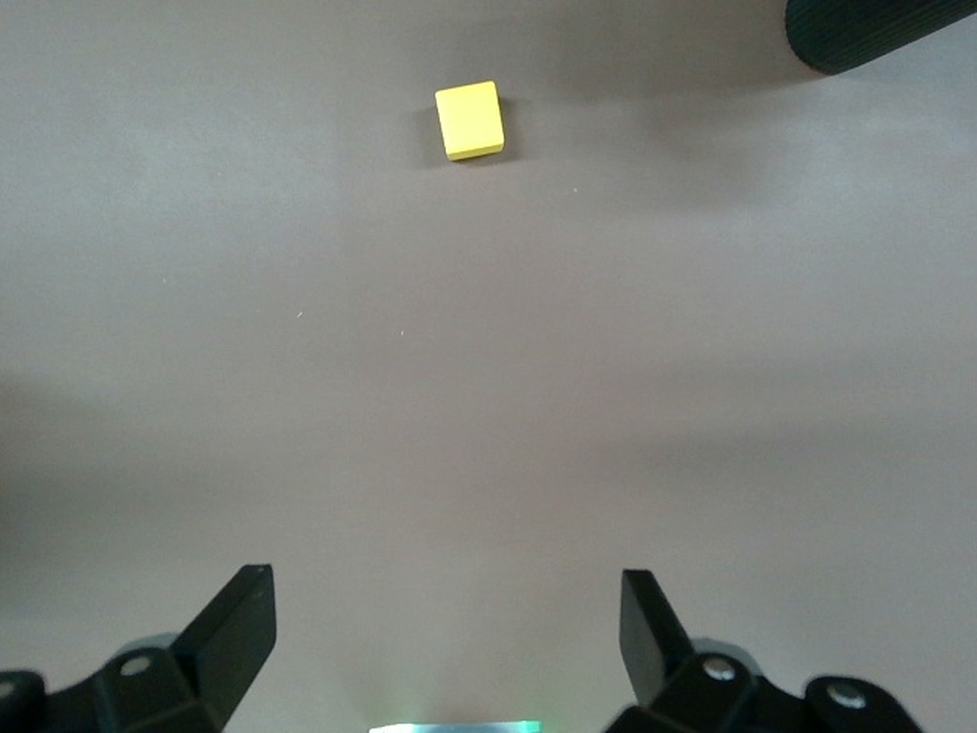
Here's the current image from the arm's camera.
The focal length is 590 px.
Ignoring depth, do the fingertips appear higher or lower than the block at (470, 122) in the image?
lower
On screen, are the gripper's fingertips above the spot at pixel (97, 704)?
yes
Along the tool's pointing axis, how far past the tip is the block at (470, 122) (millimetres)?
348
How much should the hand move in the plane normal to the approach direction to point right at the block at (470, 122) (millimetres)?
left: 4, up: 223
